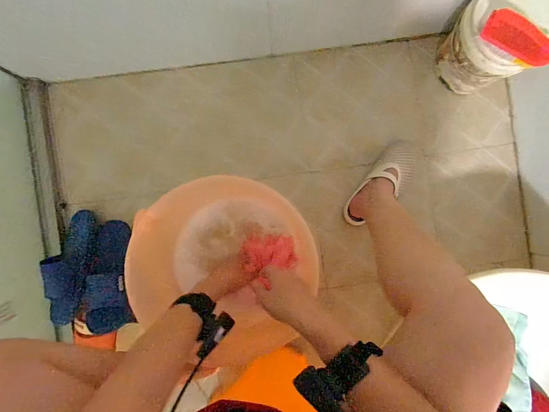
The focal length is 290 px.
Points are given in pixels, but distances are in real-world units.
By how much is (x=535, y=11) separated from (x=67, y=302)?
3.820 feet

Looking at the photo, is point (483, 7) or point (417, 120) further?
point (417, 120)

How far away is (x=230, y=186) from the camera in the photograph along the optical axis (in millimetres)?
612

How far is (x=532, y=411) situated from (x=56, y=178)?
124.2 cm

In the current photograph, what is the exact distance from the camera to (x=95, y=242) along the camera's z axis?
0.718 m

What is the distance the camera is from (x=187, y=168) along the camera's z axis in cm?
81.1

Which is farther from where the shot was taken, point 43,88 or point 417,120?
point 417,120

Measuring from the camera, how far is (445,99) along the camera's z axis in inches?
29.67

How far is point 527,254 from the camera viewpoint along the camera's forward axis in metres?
0.717

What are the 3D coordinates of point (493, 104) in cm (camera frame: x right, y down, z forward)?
(56.0, -25.9, 71.7)

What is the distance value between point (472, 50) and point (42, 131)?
3.174 feet

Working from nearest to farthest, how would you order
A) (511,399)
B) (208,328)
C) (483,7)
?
(208,328)
(483,7)
(511,399)

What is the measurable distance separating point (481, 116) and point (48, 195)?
1.088m

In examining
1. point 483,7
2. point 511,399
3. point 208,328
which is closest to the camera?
point 208,328

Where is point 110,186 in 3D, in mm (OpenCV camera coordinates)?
(-406, -47, 767)

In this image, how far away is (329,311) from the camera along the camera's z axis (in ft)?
2.378

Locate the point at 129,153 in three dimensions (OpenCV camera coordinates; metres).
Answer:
(-0.360, -0.130, 0.773)

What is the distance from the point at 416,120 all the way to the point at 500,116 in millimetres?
203

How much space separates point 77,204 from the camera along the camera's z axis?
0.746 m

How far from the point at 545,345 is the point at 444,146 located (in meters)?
0.532

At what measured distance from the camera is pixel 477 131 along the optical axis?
0.746m

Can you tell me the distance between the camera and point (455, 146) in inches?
30.41

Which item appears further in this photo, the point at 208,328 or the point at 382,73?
the point at 382,73
